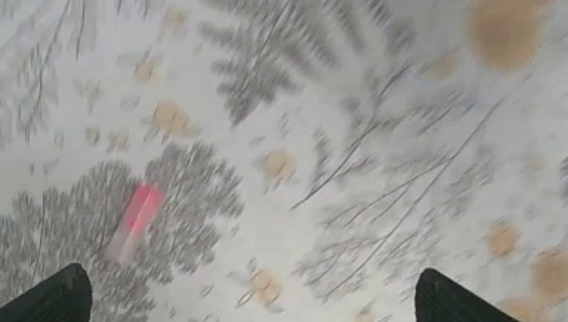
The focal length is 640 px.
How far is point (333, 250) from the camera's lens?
12.96 inches

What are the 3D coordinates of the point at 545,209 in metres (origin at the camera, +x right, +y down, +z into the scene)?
(0.147, 0.027, 0.361)

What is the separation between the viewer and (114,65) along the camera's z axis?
1.030 ft

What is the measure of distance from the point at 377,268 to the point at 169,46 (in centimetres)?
15.7

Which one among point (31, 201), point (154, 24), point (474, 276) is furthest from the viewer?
point (474, 276)

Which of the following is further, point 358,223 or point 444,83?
point 444,83

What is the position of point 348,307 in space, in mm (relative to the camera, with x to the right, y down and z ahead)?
(33, 76, 327)

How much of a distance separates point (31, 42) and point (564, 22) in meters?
0.295

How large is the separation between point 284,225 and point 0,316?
0.732 ft

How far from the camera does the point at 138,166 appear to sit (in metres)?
0.310

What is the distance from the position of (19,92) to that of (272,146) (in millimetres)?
126

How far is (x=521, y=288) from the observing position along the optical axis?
0.352 m

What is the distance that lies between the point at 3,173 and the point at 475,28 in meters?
0.262

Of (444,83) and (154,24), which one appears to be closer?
(154,24)

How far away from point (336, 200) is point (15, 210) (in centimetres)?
15.8

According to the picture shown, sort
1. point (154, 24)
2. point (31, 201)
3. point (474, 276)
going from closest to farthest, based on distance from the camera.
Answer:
point (31, 201) < point (154, 24) < point (474, 276)

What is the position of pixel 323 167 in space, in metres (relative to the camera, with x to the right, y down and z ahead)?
(0.020, 0.004, 0.333)

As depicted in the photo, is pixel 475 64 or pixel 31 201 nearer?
pixel 31 201

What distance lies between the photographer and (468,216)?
349mm

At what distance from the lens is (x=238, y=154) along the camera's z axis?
32.3cm

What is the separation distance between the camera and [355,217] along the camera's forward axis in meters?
0.334

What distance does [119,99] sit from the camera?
0.312m

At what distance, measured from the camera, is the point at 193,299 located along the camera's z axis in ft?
1.014
